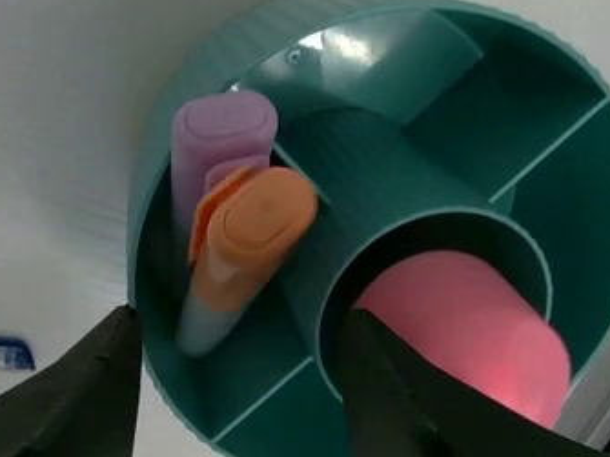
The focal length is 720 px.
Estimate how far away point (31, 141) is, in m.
0.26
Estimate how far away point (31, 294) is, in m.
0.28
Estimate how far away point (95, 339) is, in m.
0.12
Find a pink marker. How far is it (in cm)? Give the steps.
Pixel: (445, 301)
Opposite edges: (396, 264), (565, 395)
Size in pixels = √((565 − 396)² + (395 − 264)²) = 214 px
Actual size ≈ 4.3 cm
Depth = focal length × actual size / size in pixels = 720 × 4.3 / 214 = 14.5 cm
